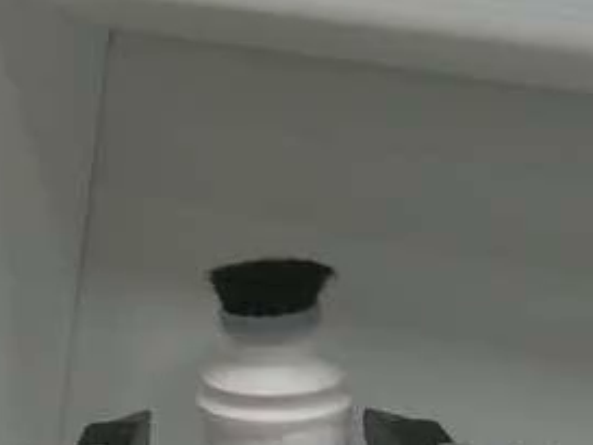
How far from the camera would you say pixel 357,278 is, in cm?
26.8cm from the camera.
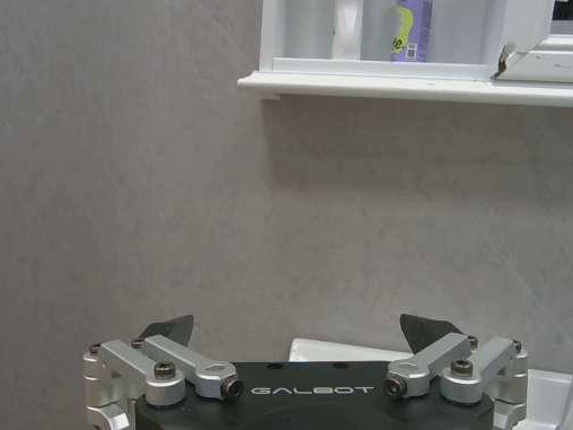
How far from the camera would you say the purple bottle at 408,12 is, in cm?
54.6cm from the camera.
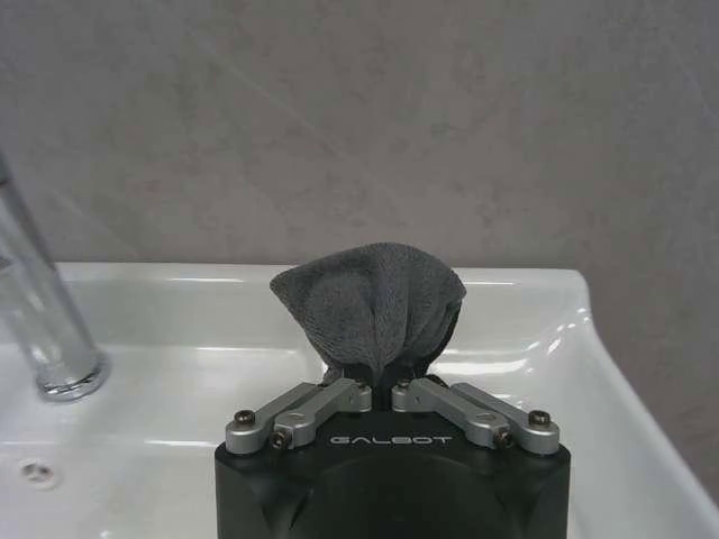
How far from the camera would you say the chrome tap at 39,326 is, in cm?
28.4cm from the camera.
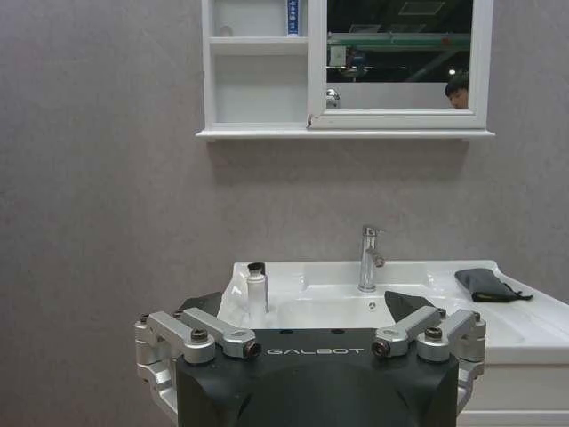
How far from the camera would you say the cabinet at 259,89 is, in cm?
99.8cm from the camera.
